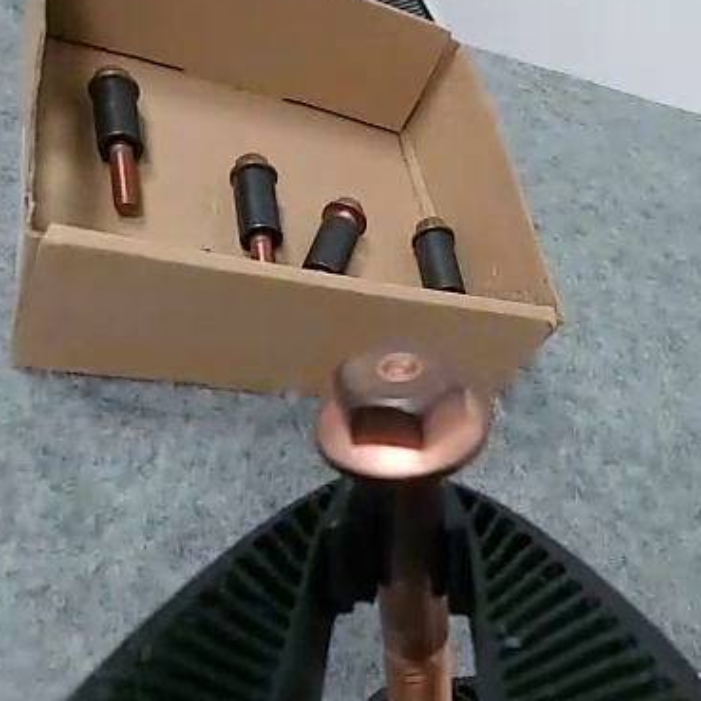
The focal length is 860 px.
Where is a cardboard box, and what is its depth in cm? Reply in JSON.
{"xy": [253, 57], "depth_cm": 39.2}
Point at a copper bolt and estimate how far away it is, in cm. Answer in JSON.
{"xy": [122, 162], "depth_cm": 33.5}
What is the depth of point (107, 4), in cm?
35.7
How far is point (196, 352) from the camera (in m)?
0.293
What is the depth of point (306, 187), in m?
0.389
